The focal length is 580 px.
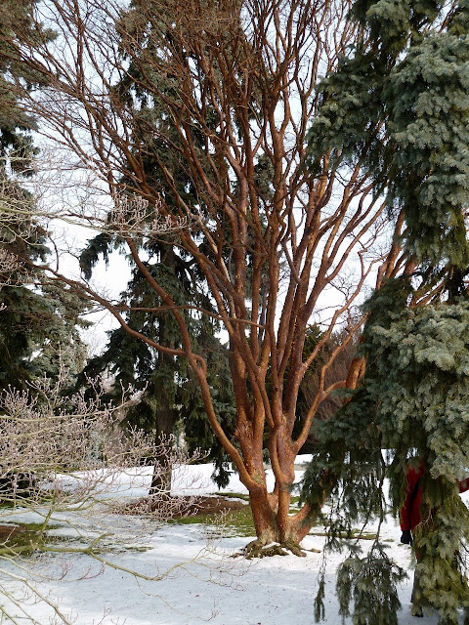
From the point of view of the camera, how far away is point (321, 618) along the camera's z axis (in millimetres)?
4992

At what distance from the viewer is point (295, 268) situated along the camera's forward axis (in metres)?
8.23

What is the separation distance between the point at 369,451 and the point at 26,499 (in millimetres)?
2762

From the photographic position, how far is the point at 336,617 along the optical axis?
5062mm

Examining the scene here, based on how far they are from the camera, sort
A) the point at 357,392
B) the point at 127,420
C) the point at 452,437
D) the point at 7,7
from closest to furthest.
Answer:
the point at 452,437, the point at 357,392, the point at 7,7, the point at 127,420

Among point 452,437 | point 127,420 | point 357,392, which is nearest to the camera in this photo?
point 452,437

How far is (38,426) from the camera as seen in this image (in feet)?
18.3

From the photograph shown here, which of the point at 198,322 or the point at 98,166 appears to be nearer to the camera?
the point at 98,166

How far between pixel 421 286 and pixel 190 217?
435 centimetres

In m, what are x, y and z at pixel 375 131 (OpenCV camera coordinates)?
(1.26, -1.62, 5.19)

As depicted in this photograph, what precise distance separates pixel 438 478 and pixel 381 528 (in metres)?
5.42

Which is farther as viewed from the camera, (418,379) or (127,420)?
(127,420)

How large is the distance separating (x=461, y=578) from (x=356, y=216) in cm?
551

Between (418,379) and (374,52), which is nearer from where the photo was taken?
(418,379)

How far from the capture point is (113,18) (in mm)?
7637

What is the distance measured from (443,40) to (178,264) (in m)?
8.25

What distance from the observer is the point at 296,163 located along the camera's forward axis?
28.5 feet

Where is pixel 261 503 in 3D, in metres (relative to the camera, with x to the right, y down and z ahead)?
(0.36, 2.54, 7.75)

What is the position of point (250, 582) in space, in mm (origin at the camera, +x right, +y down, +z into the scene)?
(178, 2986, 6430)

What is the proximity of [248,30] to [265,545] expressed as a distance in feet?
22.9

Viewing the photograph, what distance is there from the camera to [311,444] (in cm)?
2006

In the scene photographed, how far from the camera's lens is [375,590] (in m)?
4.43

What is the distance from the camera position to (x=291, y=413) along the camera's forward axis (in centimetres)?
833
